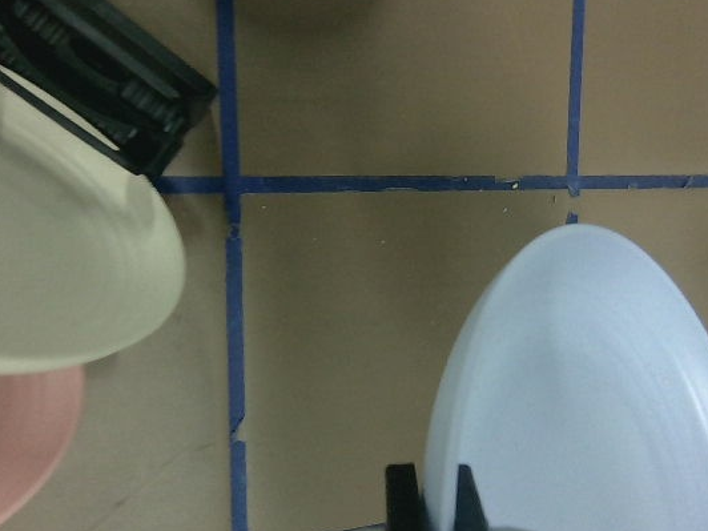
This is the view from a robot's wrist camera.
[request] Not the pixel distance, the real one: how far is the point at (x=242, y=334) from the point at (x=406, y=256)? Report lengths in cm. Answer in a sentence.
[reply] The 3D distance between the point at (x=242, y=334) and the point at (x=406, y=256) comes to 10.8 cm.
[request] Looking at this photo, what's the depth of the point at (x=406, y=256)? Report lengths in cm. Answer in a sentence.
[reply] The estimated depth of the point at (x=406, y=256) from the camera is 37.5 cm.
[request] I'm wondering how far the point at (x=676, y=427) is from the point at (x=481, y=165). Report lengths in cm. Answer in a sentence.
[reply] Measured in 3D, the distance from the point at (x=481, y=165) to the point at (x=676, y=427) is 20.2 cm.
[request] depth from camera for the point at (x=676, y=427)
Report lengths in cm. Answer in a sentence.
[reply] The distance from the camera to the point at (x=676, y=427) is 22.6 cm.
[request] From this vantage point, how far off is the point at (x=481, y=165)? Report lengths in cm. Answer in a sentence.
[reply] The camera's distance to the point at (x=481, y=165) comes out to 38.0 cm.
